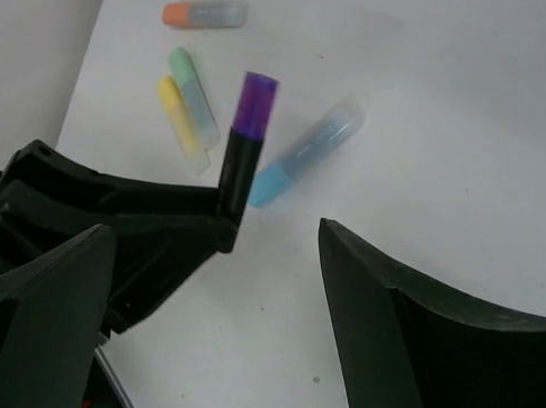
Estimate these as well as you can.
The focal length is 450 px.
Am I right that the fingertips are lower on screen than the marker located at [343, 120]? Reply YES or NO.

YES

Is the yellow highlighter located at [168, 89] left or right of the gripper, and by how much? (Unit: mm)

left 60 mm

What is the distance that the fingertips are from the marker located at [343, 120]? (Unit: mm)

215 mm

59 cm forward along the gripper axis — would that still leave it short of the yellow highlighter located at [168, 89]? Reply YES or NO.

NO

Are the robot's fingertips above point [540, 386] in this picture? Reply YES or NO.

YES

